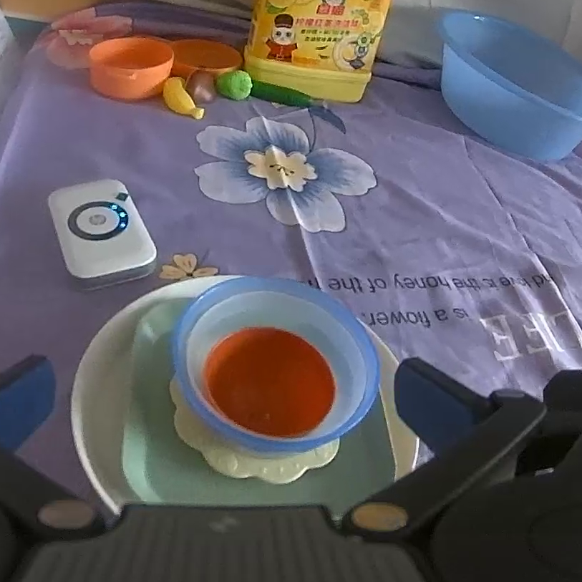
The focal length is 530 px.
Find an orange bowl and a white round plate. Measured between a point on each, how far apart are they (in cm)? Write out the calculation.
Orange bowl: pixel (131, 71), depth ≈ 51.1 cm
White round plate: pixel (92, 416), depth ≈ 25.6 cm
Difference across the image ≈ 25.6 cm
Depth difference = 51.1 - 25.6 = 25.5 cm
Straight-line distance = sqrt(difference across the image^2 + depth difference^2) = sqrt(25.6^2 + 25.5^2) = 36.1 cm
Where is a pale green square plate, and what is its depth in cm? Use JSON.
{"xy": [160, 471], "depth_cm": 24.5}
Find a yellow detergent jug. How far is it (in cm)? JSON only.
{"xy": [321, 1], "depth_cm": 51.7}
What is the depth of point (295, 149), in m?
0.508
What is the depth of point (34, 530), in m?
0.057
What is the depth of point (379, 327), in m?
0.347
